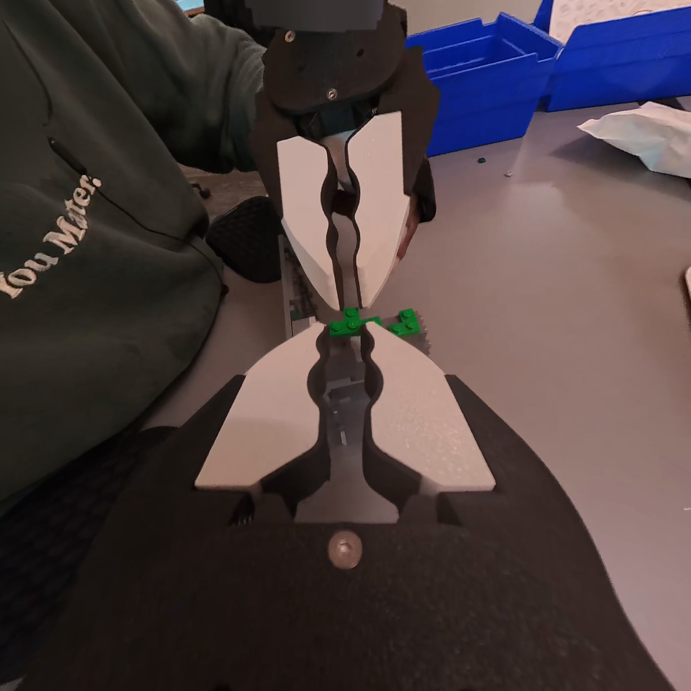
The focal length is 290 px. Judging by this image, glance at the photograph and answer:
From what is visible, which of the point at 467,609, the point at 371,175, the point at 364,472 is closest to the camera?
the point at 467,609

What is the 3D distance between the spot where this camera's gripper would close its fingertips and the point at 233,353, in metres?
0.21

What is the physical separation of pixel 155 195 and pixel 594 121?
1.742 ft

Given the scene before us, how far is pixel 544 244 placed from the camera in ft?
1.07

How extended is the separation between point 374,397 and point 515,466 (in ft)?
0.14

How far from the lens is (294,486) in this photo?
6.9 cm

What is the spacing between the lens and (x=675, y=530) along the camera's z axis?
7.18 inches

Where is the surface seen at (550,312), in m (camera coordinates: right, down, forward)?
(0.198, -0.032, 0.279)

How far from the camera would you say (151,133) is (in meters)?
0.28

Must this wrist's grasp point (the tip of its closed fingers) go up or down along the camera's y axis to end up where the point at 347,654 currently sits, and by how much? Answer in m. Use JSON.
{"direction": "down", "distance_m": 0.050}

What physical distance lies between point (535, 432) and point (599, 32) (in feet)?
1.80

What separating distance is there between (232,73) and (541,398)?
0.45 metres

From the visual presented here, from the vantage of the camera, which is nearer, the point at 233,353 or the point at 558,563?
the point at 558,563

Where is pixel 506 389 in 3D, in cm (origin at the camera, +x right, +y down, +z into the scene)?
(13.8, 3.7, 24.7)

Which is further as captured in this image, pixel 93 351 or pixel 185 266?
pixel 185 266

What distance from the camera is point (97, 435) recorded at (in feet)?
0.75

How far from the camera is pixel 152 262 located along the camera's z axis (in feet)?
0.88

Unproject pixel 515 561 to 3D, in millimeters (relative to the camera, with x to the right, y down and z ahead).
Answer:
(28, 36, 48)

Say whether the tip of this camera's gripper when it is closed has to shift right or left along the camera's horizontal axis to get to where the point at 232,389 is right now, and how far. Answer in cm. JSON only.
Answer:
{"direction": "left", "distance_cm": 3.5}

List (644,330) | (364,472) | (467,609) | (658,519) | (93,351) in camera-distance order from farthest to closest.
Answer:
(644,330)
(93,351)
(658,519)
(364,472)
(467,609)

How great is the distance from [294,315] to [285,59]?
0.13 meters

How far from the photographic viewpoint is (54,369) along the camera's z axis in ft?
0.67

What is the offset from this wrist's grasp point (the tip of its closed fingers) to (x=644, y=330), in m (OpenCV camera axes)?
(0.262, -0.005, 0.110)

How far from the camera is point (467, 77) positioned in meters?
0.38

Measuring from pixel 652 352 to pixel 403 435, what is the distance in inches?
11.65

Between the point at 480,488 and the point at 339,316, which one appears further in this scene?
the point at 339,316

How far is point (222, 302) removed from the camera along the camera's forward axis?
0.36 m
